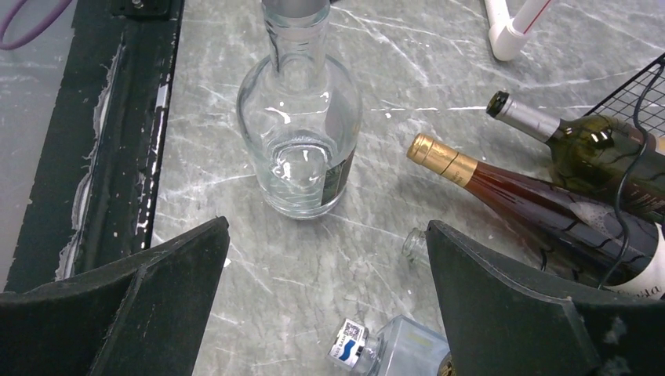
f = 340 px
Input: what length is the gold cap near column 435, row 156
Report lengths in cm.
Output: approximately 6.3 cm
Input: will need to grip the gold cap near column 435, row 156, how wide is it
Report lengths in cm.
Output: approximately 2.7 cm
